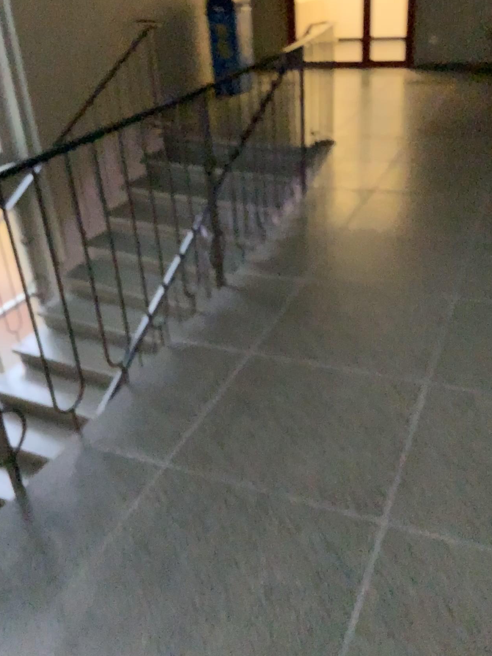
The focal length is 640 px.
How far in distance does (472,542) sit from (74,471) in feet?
3.92

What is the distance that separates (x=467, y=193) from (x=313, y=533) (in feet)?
9.47

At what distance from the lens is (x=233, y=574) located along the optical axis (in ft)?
5.38

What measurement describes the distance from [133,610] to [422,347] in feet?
4.79

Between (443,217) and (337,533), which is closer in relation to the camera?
(337,533)

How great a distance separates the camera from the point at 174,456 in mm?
2045

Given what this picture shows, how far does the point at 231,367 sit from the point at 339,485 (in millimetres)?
739

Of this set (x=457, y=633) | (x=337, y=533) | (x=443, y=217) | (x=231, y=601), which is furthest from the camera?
(x=443, y=217)

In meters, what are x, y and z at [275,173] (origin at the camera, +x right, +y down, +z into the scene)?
(0.19, -0.99, 4.02)

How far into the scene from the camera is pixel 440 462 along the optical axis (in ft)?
6.34

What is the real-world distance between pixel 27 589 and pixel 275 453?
80cm

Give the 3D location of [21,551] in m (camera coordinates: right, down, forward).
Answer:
(-0.61, 0.60, 1.75)

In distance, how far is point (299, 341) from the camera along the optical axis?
8.52 feet

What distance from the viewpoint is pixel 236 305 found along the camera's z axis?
9.44ft

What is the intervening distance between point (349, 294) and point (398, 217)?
3.36 ft

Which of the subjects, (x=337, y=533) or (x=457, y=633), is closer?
(x=457, y=633)

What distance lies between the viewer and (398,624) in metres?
1.49

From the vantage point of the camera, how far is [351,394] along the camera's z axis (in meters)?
2.26

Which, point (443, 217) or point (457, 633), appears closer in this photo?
point (457, 633)

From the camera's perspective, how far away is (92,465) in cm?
205

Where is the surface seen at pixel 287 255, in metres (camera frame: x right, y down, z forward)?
(0.22, -0.38, 3.34)

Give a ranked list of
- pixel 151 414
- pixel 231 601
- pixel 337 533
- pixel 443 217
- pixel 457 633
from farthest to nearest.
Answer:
pixel 443 217 > pixel 151 414 > pixel 337 533 > pixel 231 601 > pixel 457 633

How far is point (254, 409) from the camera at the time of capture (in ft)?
7.33
